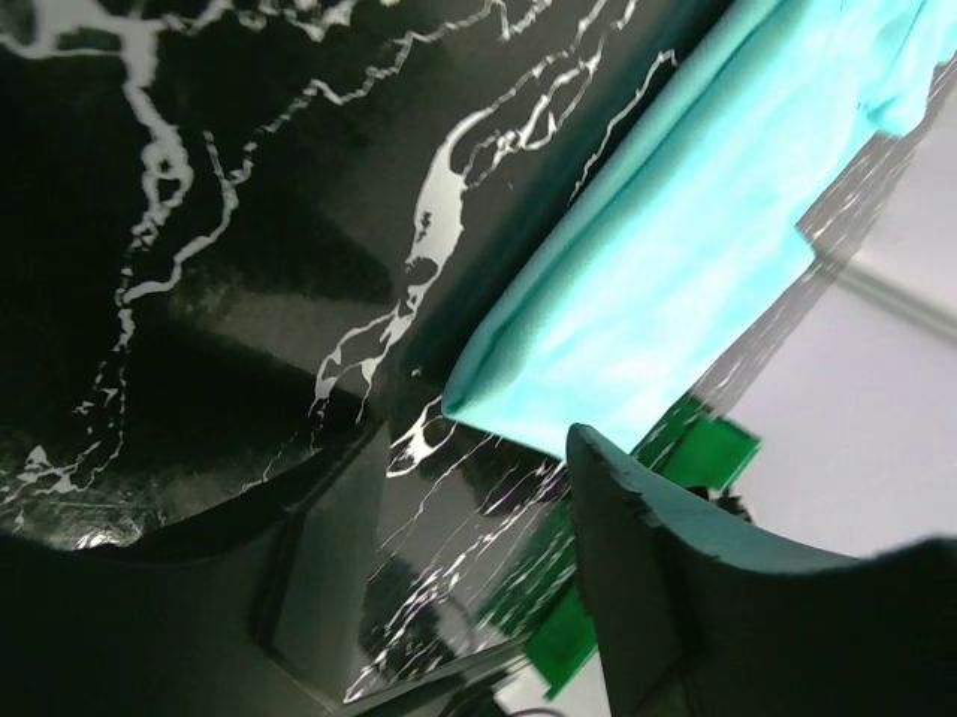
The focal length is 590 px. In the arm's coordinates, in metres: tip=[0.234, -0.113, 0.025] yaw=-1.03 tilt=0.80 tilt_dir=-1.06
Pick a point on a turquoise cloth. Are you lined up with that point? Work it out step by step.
Turquoise cloth: at (679, 245)
Going straight down, the gripper lands at: (419, 393)
Gap right in the image ≈ 0.102 m
Gap up in the image ≈ 0.002 m
Image right, in the arm's axes = (cos(yaw), sin(yaw)) = (cos(-1.03), sin(-1.03)) = (0.515, -0.857)
Image up, in the arm's axes = (-sin(yaw), cos(yaw)) = (0.857, 0.515)
Move = gap right * image right + gap up * image up = 0.102 * (0.515, -0.857) + 0.002 * (0.857, 0.515) = (0.054, -0.086) m
New position = tip + move = (0.234, -0.113) + (0.054, -0.086) = (0.288, -0.199) m
Distance to move = sqrt(0.054^2 + (-0.086)^2) = 0.102 m
Lined up (within 0.02 m)? 0.102 >= 0.02, so no
